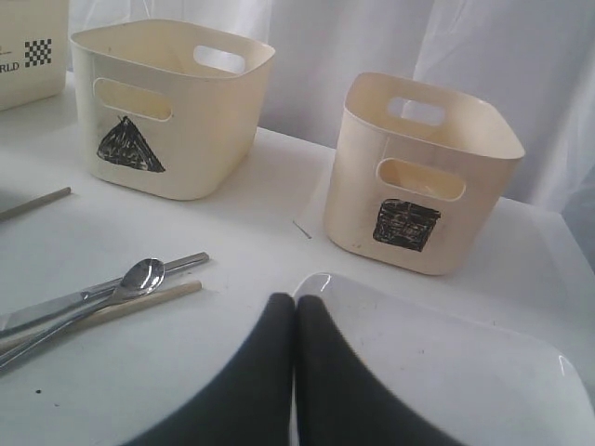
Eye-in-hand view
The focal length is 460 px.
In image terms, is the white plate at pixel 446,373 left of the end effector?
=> No.
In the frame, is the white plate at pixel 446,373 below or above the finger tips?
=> In the frame, the white plate at pixel 446,373 is below the finger tips.
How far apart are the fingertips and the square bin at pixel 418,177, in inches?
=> Something like 13.9 in.
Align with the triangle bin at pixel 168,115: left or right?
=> Left, judging by the image.
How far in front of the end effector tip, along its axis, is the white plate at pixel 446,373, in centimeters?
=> Roughly 19.9 cm ahead of the tips.
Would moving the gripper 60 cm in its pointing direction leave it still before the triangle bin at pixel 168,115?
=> No.
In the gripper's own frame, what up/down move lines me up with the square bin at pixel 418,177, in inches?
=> For the arm to point straight at the square bin at pixel 418,177, its up/down shift in the gripper's own frame is 2.4 in down.
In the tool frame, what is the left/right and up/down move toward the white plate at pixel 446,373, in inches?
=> Move 4.9 in to the right and 7.4 in down.
